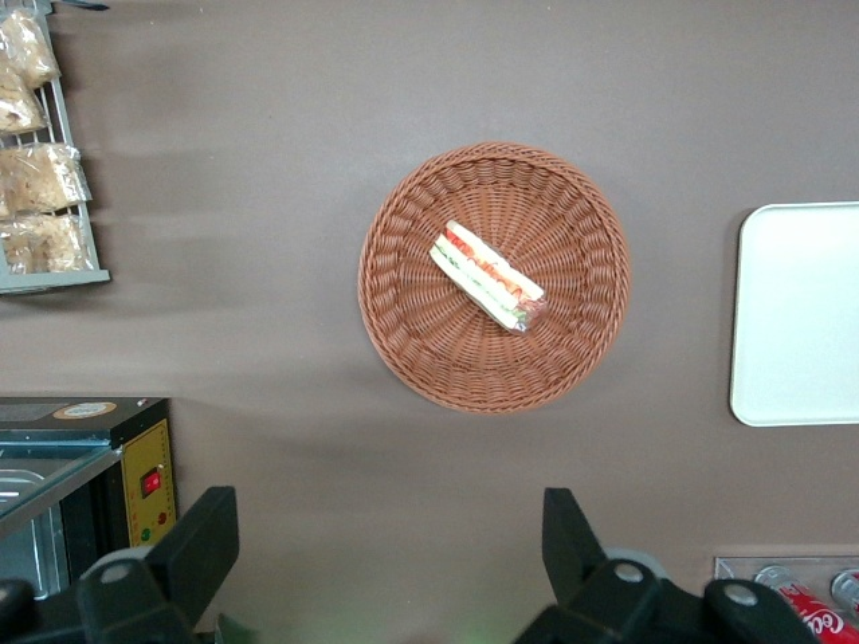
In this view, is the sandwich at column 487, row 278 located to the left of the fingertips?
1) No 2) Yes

1) No

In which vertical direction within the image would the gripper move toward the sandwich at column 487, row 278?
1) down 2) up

2) up

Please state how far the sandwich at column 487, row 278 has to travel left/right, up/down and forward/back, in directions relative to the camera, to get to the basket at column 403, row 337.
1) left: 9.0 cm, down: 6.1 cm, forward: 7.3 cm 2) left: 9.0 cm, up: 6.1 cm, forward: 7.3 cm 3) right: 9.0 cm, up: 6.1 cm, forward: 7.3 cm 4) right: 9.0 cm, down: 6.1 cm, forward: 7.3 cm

1) left: 9.0 cm, down: 6.1 cm, forward: 7.3 cm

